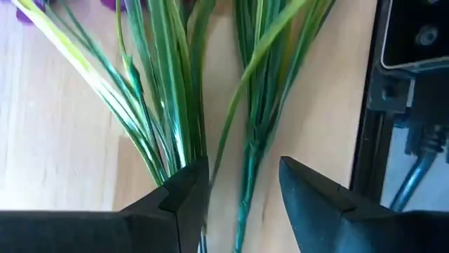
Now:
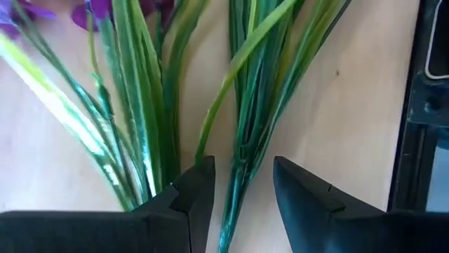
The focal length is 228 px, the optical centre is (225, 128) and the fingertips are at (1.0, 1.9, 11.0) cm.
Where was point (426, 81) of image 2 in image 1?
[382, 70]
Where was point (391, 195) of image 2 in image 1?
[353, 171]
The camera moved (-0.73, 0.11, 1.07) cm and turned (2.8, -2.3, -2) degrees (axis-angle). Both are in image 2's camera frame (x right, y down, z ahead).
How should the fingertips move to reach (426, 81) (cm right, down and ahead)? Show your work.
Same point in image 1: (382, 70)
Lens distortion: small
Without the rotation = (382, 70) rotated by (-2.8, 2.3, 2) degrees = (396, 86)
Disparity in x = 396 - 426 = -30 px
Pixels from centre = 396 - 225 = 171 px
Depth = (focal length * move right - pixels from centre * move ahead) / disparity = (228 * (-0.73) - 171 * 1.07) / (-30) = (-166.44 - 182.97) / (-30) = -349.41 / (-30) = 11.6 cm
Right of the camera = (x - centre x) * depth / focal length = (426 - 225) * 11.6 / 228 = 10.2 cm
Down from the camera = (y - centre y) * depth / focal length = (81 - 128) * 11.6 / 228 = -2.4 cm
Offset = (right, down, depth) - fingertips = (10.2, -2.4, 11.6) - (1.0, 1.9, 11.0) = (9.2, -4.3, 0.6) cm
Between the fingers? no
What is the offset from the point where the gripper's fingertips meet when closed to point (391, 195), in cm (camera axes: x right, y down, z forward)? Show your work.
Same point in image 1: (353, 171)
Lens distortion: small
Without the rotation = (353, 171) rotated by (-2.8, 2.3, 2) degrees = (365, 189)
Disparity in x = 365 - 391 = -26 px
Pixels from centre = 365 - 225 = 140 px
Depth = (focal length * move right - pixels from centre * move ahead) / disparity = (228 * (-0.73) - 140 * 1.07) / (-26) = (-166.44 - 149.8) / (-26) = -316.24 / (-26) = 12.2 cm
Right of the camera = (x - centre x) * depth / focal length = (391 - 225) * 12.2 / 228 = 8.9 cm
Down from the camera = (y - centre y) * depth / focal length = (195 - 128) * 12.2 / 228 = 3.6 cm
Offset = (right, down, depth) - fingertips = (8.9, 3.6, 12.2) - (1.0, 1.9, 11.0) = (7.9, 1.7, 1.2) cm
Between the fingers? no
